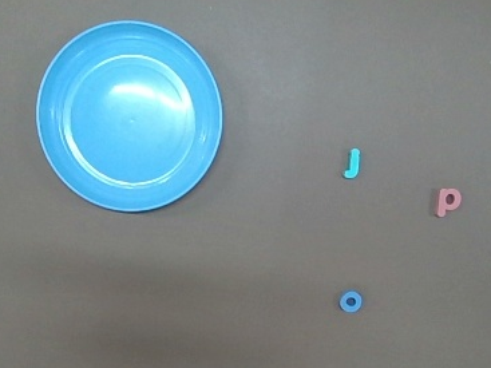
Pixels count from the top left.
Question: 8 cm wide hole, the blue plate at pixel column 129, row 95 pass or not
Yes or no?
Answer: No.

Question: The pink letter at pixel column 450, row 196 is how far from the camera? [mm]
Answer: 586 mm.

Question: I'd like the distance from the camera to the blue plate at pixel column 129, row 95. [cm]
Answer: 56.4 cm.

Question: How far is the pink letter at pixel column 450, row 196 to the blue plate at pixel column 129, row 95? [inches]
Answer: 14.9 in.

